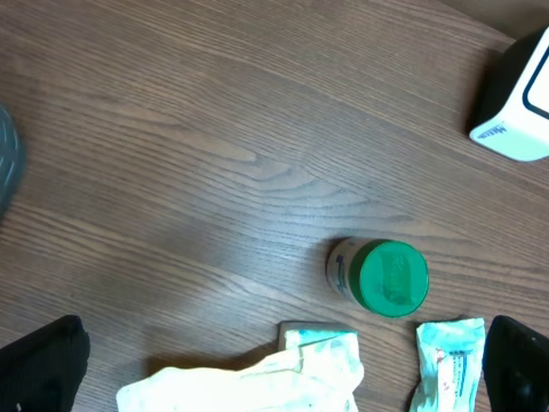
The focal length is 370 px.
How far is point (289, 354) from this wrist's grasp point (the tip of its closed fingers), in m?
0.274

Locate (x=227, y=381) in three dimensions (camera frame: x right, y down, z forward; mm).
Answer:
(-43, 160, 336)

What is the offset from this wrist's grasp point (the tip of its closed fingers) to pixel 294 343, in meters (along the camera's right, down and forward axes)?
(0.021, 0.098, 0.259)

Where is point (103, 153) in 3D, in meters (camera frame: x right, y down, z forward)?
(-0.165, -0.050, 0.354)

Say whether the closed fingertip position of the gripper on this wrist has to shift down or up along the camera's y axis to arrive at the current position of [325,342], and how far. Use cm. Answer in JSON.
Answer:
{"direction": "down", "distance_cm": 9.6}

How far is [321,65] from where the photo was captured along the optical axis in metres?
0.403

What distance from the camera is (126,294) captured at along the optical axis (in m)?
0.351

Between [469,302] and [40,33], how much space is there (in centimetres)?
52.8

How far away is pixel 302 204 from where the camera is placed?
390mm

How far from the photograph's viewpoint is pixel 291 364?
346mm

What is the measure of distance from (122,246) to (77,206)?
0.186 feet

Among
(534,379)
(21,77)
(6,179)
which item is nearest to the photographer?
(534,379)

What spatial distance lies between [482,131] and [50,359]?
0.448 m

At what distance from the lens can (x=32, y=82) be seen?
345 mm

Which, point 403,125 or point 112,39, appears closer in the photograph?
point 112,39

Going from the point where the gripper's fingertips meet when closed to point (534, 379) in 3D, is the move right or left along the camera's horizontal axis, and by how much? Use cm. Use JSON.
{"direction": "right", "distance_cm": 4.9}

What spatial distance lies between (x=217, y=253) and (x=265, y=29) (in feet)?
0.790

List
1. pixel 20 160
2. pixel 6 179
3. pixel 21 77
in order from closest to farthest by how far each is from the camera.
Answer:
pixel 6 179 < pixel 20 160 < pixel 21 77

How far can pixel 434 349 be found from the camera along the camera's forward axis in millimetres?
385

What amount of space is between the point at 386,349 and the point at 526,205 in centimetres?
24.2

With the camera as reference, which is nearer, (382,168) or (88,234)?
(88,234)

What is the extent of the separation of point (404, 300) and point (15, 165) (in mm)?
346

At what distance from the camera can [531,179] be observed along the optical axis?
0.447 meters

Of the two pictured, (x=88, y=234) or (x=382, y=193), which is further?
(x=382, y=193)

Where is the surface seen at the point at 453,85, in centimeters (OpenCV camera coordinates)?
(20.8, -14.0, 43.3)

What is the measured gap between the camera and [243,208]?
0.378 m

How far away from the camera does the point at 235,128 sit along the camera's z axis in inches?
14.99
